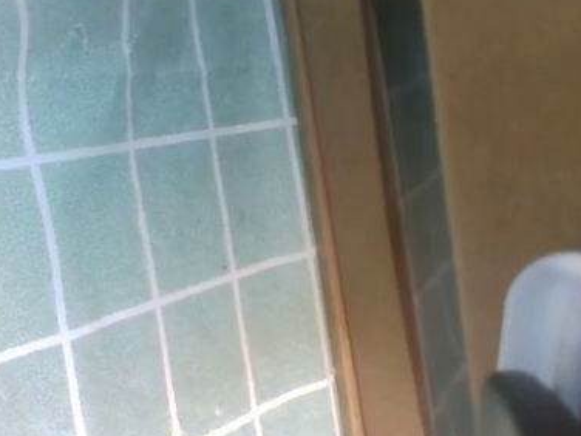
Query: Could you work out the distance between the spot at (x=68, y=0) and the spot at (x=98, y=71) in centimeters? Reply in plain English.
Result: Measured point to point, the spot at (x=68, y=0) and the spot at (x=98, y=71) are 2.1 cm apart.
Query: Is the separation between the spot at (x=108, y=31) and the camera under 63 cm? Return a boolean.
Result: true
Query: What depth does the camera see the spot at (x=98, y=71) at in centimeters? Reply in plain English.
Result: The spot at (x=98, y=71) sits 26.7 cm from the camera.
Query: What is the depth value of the spot at (x=288, y=203) in centimeters? Reply in plain English.
Result: Judging by eye, the spot at (x=288, y=203) is 33.9 cm from the camera.
Query: Please compare the spot at (x=370, y=116) and the spot at (x=68, y=0) and say which is nearer to the camera. Reply in plain English.
Result: Between the spot at (x=68, y=0) and the spot at (x=370, y=116), the nearer to the camera turns out to be the spot at (x=68, y=0).
Query: How much distance separates the camera from the spot at (x=577, y=387) in centimeters? Reply in plain English.
Result: The estimated depth of the spot at (x=577, y=387) from the camera is 11.2 cm.
Query: What's the z-distance of the spot at (x=353, y=152) from the camera in centimeters? Reply in plain English.
Result: From the lens, the spot at (x=353, y=152) is about 34.0 cm away.
